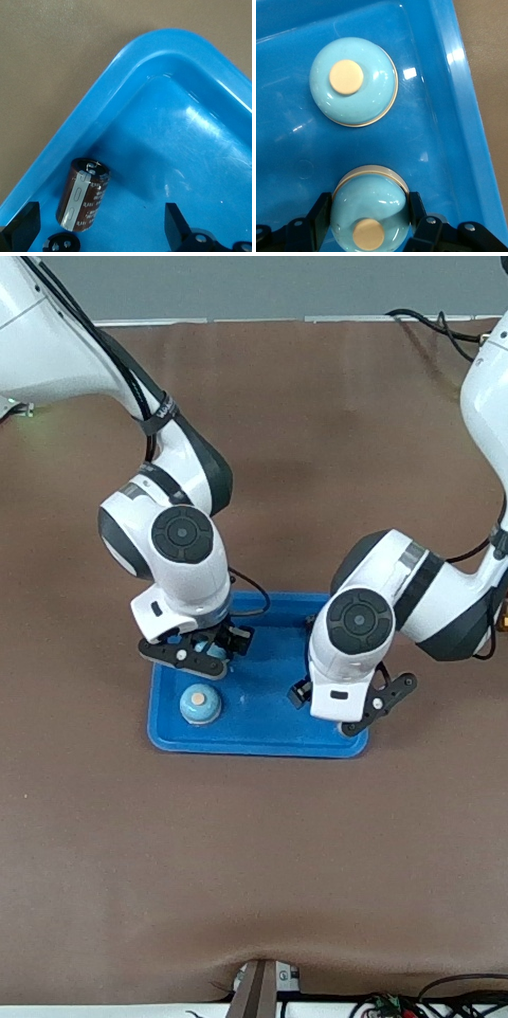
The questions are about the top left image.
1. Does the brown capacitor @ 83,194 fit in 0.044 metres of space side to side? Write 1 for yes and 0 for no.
1
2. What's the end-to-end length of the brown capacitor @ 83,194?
~0.053 metres
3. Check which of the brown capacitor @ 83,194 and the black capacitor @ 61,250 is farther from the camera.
The black capacitor
